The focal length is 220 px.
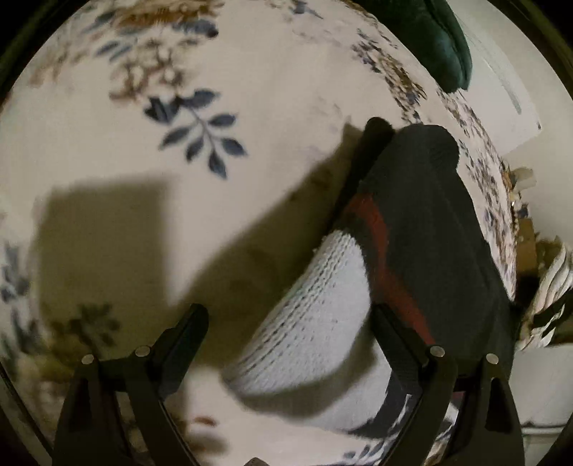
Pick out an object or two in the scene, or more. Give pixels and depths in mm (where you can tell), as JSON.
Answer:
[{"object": "bed", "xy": [107, 179], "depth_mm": 81}, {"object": "knit garment", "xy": [412, 250]}]

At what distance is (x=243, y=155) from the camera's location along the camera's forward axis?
116mm

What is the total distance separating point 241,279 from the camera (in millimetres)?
109

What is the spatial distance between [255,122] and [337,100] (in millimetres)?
91

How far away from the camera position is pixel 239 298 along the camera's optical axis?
0.353 feet

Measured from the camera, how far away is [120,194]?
0.085 m

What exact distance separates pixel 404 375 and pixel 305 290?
2.26 inches

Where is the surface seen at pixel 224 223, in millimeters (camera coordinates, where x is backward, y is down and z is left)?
(-107, -11, 32)

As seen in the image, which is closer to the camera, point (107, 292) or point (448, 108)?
point (107, 292)

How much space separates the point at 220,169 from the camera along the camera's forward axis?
0.110 m

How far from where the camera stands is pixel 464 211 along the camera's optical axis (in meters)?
0.224

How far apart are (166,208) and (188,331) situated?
0.059 m

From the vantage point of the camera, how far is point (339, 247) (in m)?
0.098

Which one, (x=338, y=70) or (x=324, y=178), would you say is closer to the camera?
(x=324, y=178)

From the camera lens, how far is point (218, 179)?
108mm

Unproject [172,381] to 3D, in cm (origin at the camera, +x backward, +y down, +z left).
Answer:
(-6.4, 5.3, 4.5)

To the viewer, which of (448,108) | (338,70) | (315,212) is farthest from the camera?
(448,108)

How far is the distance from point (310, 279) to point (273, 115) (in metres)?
0.109
